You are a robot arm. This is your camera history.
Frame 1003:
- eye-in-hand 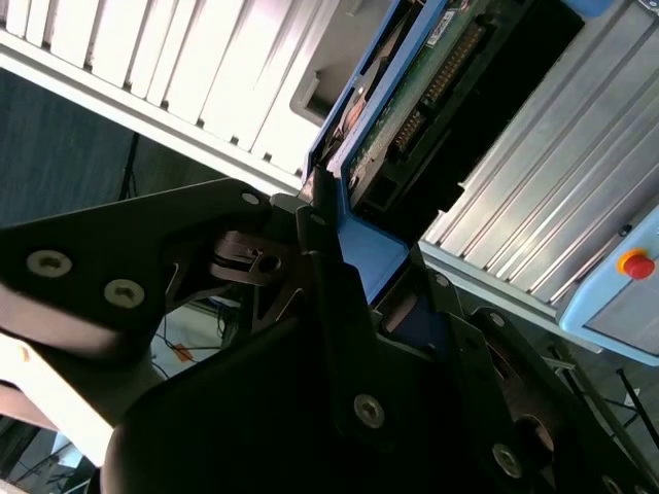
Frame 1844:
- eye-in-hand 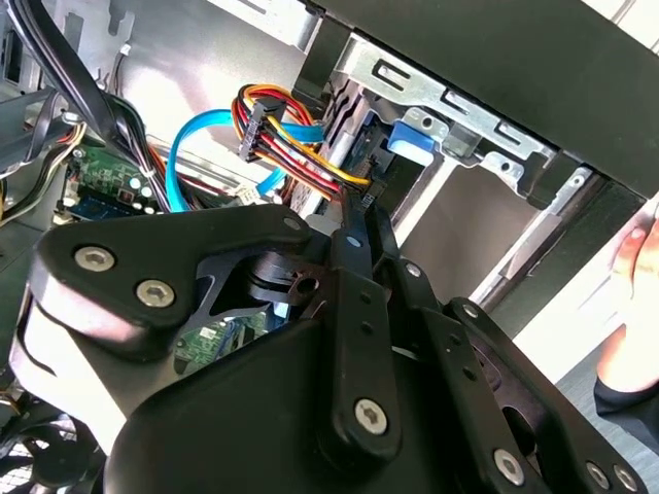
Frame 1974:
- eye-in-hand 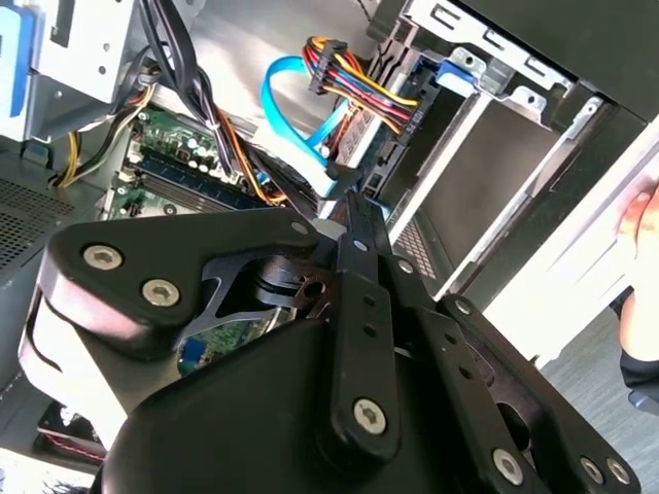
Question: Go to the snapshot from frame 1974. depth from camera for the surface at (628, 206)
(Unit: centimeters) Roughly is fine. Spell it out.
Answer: Thirty-nine centimetres.

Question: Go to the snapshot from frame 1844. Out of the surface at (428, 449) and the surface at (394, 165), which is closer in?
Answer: The surface at (428, 449).

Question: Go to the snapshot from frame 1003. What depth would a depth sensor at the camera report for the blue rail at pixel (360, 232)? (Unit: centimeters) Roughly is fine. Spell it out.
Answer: Thirteen centimetres.

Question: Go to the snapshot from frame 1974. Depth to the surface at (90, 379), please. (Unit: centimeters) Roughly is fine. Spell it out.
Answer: Seven centimetres.

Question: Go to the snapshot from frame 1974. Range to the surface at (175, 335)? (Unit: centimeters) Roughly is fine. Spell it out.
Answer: Seven centimetres.

